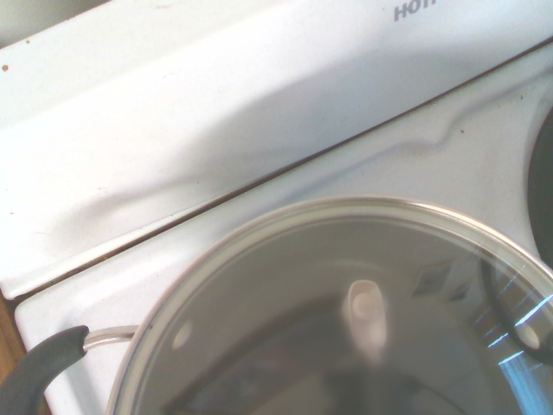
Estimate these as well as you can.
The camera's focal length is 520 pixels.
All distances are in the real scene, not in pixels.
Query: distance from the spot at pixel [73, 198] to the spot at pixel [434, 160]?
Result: 20.4 cm.
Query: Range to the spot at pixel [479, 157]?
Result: 31.7 cm.
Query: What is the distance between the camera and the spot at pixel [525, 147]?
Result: 31.8 cm.
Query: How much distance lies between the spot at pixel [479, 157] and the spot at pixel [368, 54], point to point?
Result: 11.7 cm.
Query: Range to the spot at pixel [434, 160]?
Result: 31.6 cm.
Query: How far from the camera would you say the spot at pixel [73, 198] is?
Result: 23.0 cm.
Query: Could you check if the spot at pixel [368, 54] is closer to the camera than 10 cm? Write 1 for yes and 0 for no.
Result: 0
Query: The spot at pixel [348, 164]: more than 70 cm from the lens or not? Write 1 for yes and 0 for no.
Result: 0
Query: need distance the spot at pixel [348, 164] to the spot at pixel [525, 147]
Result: 10.7 cm.
